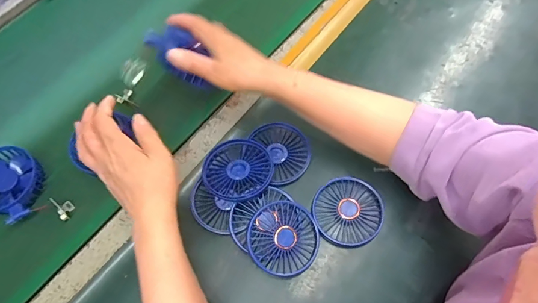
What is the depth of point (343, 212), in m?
0.449
